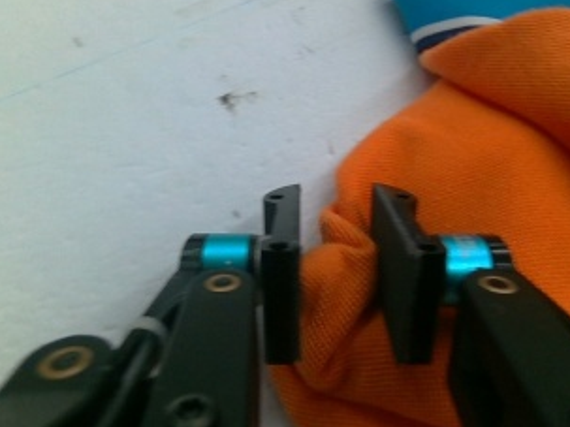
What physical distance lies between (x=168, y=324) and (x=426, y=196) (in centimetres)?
6.8

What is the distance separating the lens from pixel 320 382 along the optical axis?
85mm

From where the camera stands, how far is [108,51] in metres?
0.147

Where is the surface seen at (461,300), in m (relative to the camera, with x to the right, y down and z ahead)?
(0.032, 0.016, 0.072)

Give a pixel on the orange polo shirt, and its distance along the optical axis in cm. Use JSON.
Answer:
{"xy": [512, 179], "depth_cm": 9.7}

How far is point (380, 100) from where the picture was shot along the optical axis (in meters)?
0.147

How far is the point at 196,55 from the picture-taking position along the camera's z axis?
15.0 cm

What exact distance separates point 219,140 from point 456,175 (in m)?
0.073

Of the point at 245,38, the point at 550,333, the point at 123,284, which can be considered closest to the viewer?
the point at 550,333

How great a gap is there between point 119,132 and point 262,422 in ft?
0.310

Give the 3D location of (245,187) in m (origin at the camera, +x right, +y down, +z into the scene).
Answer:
(-0.012, -0.008, 0.125)

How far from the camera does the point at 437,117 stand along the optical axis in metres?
0.120

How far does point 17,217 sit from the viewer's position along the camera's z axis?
11.3cm

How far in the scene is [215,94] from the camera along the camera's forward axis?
14.1cm

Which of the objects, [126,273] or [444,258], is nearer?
[444,258]

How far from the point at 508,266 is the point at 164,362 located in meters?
0.066

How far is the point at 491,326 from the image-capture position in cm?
6.1

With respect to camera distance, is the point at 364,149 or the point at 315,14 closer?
the point at 364,149
